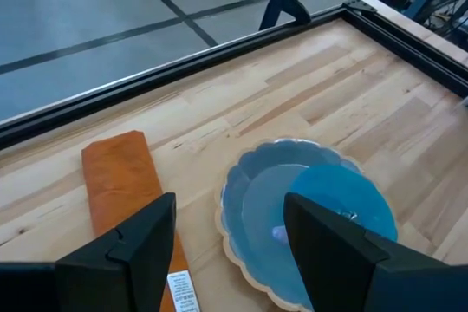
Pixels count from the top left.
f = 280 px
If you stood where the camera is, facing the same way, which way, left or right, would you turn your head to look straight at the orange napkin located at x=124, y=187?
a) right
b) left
b
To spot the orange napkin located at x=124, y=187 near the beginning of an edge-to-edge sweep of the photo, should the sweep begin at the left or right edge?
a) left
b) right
a
